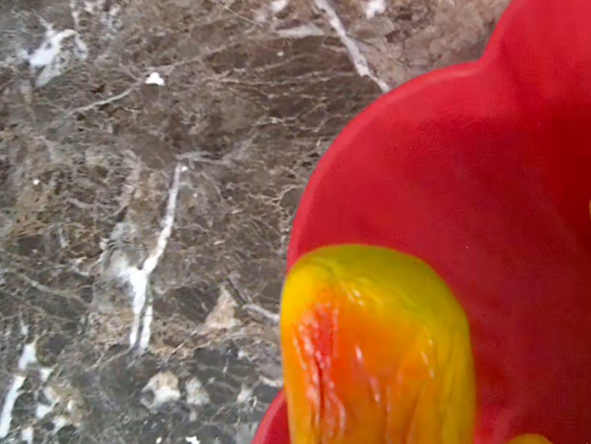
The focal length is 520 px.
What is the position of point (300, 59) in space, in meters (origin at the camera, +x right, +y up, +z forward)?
(0.004, 0.061, 0.212)

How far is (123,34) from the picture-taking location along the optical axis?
0.825ft

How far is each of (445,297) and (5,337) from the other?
0.720ft

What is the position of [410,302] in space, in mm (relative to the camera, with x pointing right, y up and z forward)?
(19, -12, 83)

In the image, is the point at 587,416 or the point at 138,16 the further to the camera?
the point at 138,16

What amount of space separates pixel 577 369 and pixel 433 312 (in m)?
0.097

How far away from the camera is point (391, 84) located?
0.194m

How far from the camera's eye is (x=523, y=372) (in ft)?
0.511

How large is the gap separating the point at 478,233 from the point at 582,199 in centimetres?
3.4

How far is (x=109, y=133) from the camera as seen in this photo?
0.801ft

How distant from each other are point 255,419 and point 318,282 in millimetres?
121

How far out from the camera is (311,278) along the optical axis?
88 mm

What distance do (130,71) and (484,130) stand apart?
0.549ft

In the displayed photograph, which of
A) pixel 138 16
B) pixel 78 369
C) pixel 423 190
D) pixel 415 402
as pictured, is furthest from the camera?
pixel 138 16

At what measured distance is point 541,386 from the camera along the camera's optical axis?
0.153 meters

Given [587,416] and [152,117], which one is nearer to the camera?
[587,416]

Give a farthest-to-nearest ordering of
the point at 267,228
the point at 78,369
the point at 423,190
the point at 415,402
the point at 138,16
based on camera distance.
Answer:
1. the point at 138,16
2. the point at 78,369
3. the point at 267,228
4. the point at 423,190
5. the point at 415,402

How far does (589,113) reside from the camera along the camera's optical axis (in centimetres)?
13.9

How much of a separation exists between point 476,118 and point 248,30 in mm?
120

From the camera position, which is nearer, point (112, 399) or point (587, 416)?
point (587, 416)

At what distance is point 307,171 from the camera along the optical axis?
0.202 meters

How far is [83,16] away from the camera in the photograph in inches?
10.38

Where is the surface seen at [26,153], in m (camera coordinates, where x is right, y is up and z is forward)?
(-0.120, 0.030, 0.262)
